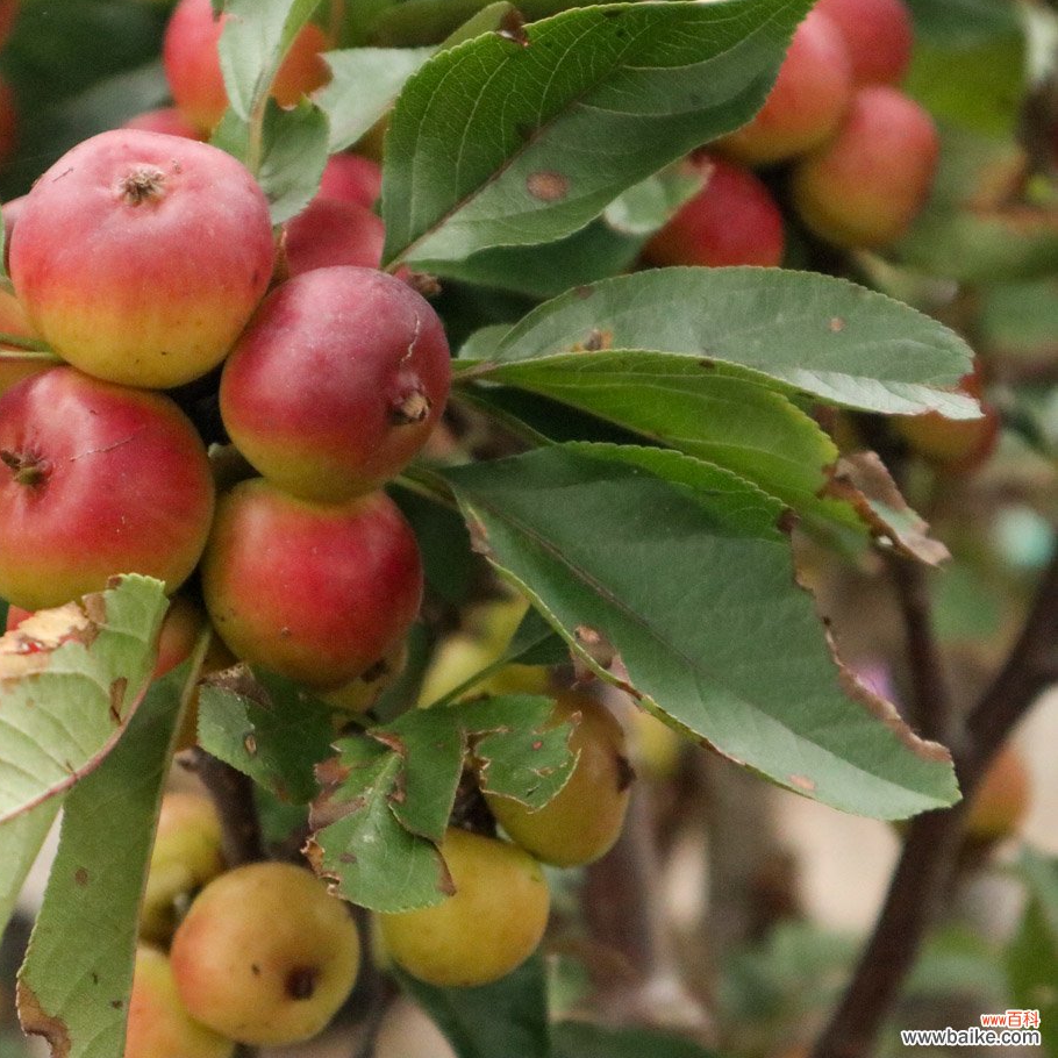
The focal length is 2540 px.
To grasp the red apple at pixel (143, 255), the gripper must open about 4 centimetres.
The real width of the green leaf at pixel (698, 615) is roughly 4 centimetres.
The object referred to as the green leaf at pixel (698, 615) is roughly 9 centimetres long.
